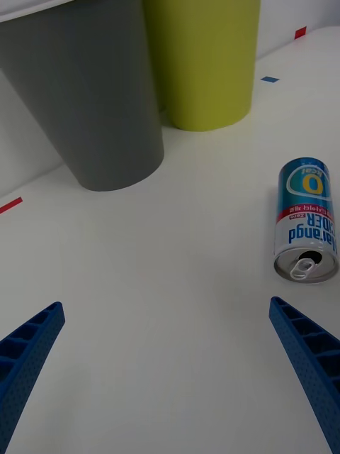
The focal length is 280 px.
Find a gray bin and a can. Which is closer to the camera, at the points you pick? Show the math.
Gray bin: at (91, 81), depth ≈ 30.4 cm
Can: at (304, 234), depth ≈ 23.1 cm
Comparison: 23.1 < 30.4
Closer: can
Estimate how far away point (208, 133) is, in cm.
47.8
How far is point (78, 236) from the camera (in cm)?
37.1
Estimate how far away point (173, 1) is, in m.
0.347
